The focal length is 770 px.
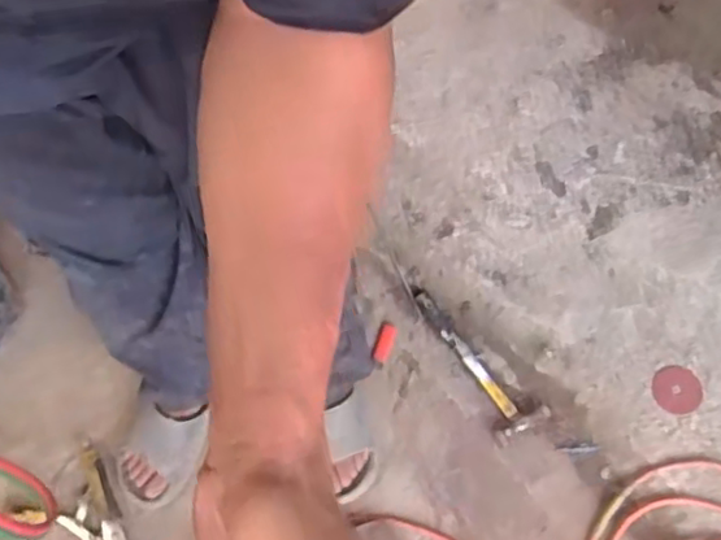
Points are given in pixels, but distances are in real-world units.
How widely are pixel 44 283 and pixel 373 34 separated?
1167 mm

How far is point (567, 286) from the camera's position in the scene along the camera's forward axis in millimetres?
1284

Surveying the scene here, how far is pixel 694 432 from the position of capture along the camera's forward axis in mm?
1173

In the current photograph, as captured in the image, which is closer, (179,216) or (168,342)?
(179,216)

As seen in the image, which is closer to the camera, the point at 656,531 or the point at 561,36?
the point at 656,531

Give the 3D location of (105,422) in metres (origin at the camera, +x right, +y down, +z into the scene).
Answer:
(-0.415, 0.249, 1.247)

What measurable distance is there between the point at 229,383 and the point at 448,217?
41.81 inches

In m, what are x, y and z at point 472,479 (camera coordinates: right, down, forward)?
(0.173, 0.325, 1.191)

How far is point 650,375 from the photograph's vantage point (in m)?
1.23

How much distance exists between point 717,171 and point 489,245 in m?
0.41

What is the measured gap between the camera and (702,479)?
114.5 cm

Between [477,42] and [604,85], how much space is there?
28.7 centimetres

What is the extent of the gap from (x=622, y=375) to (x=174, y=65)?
36.05 inches

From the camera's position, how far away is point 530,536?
3.766 ft

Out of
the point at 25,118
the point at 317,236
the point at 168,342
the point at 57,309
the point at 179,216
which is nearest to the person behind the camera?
the point at 317,236

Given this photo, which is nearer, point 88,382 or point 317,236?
point 317,236

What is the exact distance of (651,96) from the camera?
139.4cm

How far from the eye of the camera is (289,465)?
0.30 m

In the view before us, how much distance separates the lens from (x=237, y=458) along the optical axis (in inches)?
12.38

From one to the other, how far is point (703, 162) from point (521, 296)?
39.1 cm

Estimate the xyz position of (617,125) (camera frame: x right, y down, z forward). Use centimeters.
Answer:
(45.5, -25.7, 136.4)

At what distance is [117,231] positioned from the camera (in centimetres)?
82.9

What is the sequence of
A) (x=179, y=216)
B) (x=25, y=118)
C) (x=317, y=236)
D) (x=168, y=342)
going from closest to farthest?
(x=317, y=236) → (x=25, y=118) → (x=179, y=216) → (x=168, y=342)
